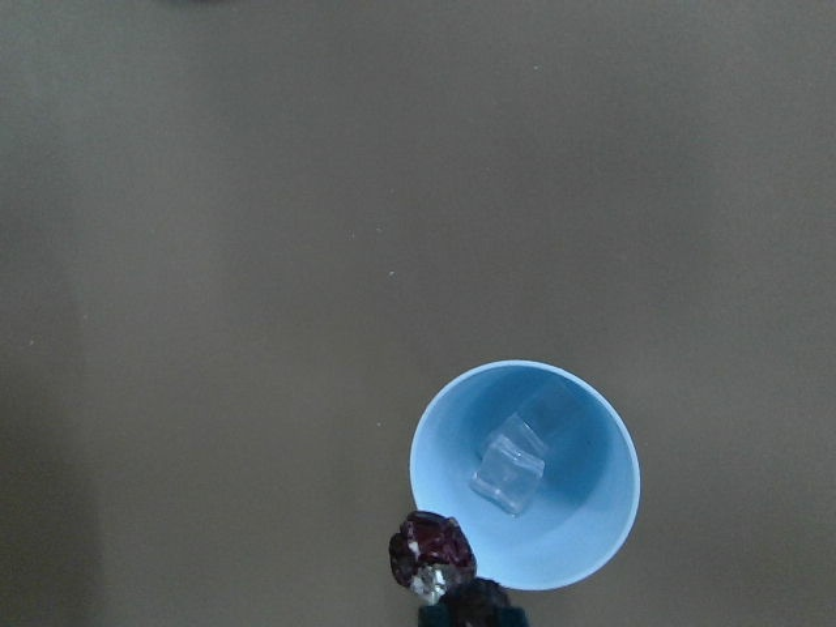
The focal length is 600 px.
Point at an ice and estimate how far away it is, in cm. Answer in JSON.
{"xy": [510, 476], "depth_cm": 27.0}
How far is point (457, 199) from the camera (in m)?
0.29
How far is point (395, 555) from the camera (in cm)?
16.4
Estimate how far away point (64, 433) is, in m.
0.35
